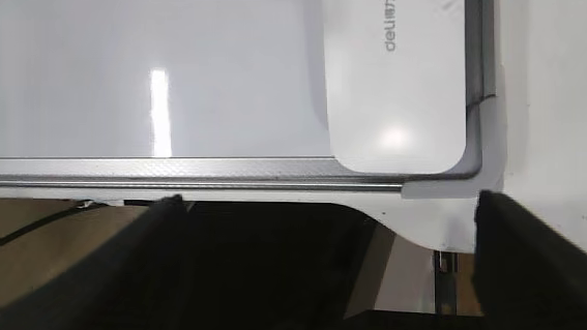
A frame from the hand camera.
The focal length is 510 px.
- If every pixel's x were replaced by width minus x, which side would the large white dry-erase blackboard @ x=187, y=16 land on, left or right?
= right
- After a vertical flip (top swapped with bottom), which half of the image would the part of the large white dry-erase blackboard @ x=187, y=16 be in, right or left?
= left
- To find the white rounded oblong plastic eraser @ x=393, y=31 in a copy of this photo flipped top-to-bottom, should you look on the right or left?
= right
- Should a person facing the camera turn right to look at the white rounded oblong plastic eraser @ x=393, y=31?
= no
